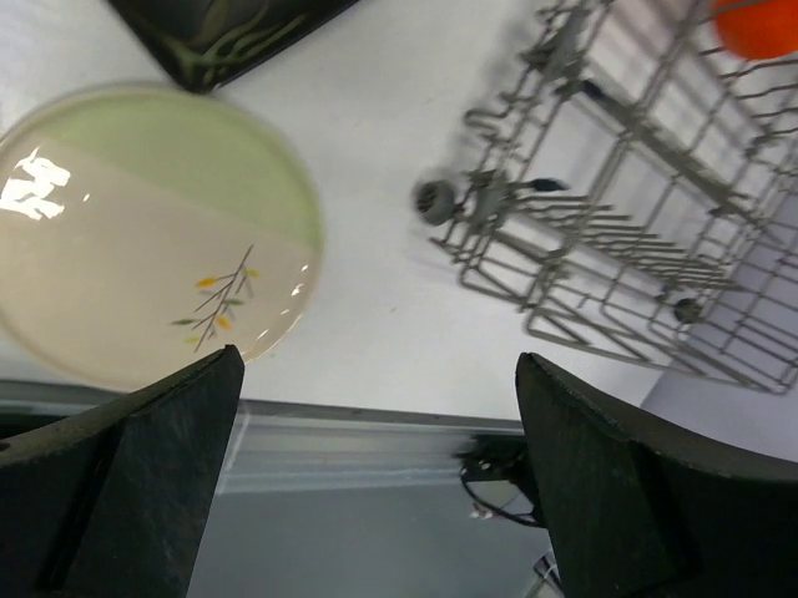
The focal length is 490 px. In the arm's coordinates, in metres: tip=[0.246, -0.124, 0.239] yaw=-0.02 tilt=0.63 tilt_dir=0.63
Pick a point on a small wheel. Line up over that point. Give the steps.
Small wheel: at (437, 196)
Where the gripper would land: (222, 182)
Error right in the image ≈ 0.145 m
Error up in the image ≈ -0.021 m
Image right, in the arm's axes = (cos(yaw), sin(yaw)) = (cos(-0.02), sin(-0.02)) = (1.000, -0.020)
Image up, in the arm's axes = (-sin(yaw), cos(yaw)) = (0.020, 1.000)
Move = error right × image right + error up × image up = 0.145 × (1.000, -0.020) + (-0.021) × (0.020, 1.000) = (0.145, -0.024) m
Target = tip + move = (0.246, -0.124) + (0.145, -0.024) = (0.391, -0.148) m
Distance to move = √(0.145² + (-0.024)²) = 0.147 m
Lined up before the move (within 0.02 m)? 0.147 ≥ 0.02, so no
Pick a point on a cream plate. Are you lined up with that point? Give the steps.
Cream plate: at (162, 223)
Where the gripper would land: (222, 182)
Error right in the image ≈ -0.040 m
Error up in the image ≈ -0.021 m
Image right, in the arm's axes = (cos(yaw), sin(yaw)) = (cos(-0.02), sin(-0.02)) = (1.000, -0.020)
Image up, in the arm's axes = (-sin(yaw), cos(yaw)) = (0.020, 1.000)
Move = error right × image right + error up × image up = -0.040 × (1.000, -0.020) + (-0.021) × (0.020, 1.000) = (-0.040, -0.020) m
Target = tip + move = (0.246, -0.124) + (-0.040, -0.020) = (0.206, -0.144) m
Distance to move = √((-0.040)² + (-0.020)²) = 0.045 m
Lined up (within 0.02 m)? 0.045 ≥ 0.02, so no
